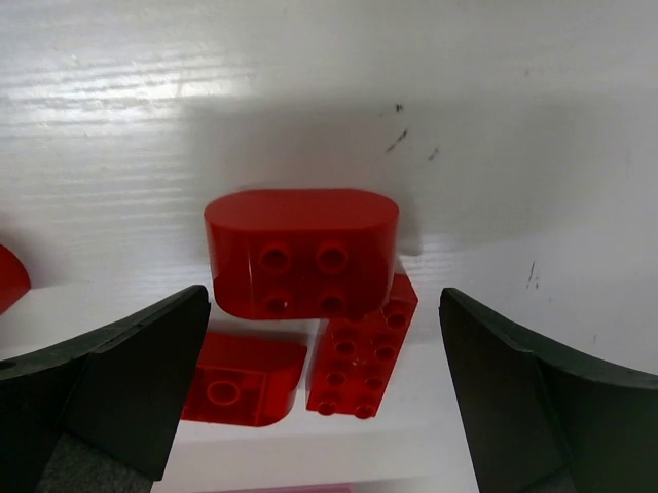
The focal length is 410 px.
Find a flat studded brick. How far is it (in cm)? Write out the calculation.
Position in the image: (362, 354)
Opposite edges: (324, 329), (398, 357)
Size in pixels = √((398 − 324)² + (357 − 329)²) = 79 px
Real size ≈ 3.1 cm
Distance from the camera = focal length × real size / size in pixels = 410 × 3.1 / 79 = 16.1 cm
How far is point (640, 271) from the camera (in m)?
0.177
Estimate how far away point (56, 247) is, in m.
0.151
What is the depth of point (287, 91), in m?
0.134
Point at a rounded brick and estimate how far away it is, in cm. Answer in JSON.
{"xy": [300, 252], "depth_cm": 11.7}
